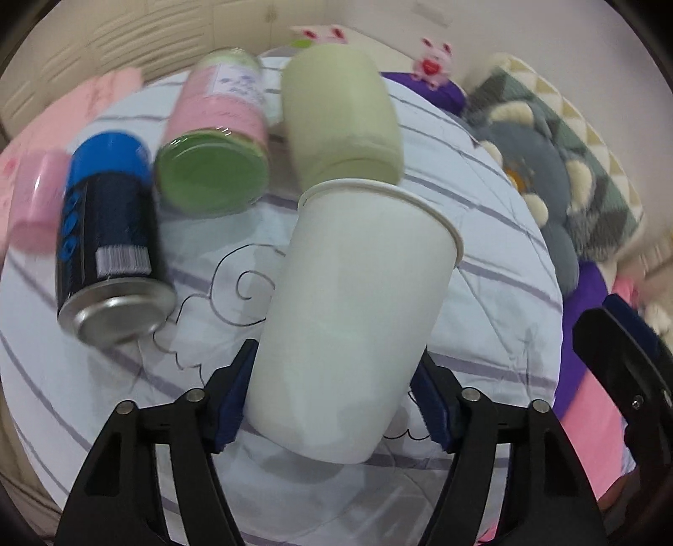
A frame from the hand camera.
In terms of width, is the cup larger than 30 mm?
yes
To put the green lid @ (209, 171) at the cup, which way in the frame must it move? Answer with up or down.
down
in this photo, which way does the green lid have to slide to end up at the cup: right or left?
right
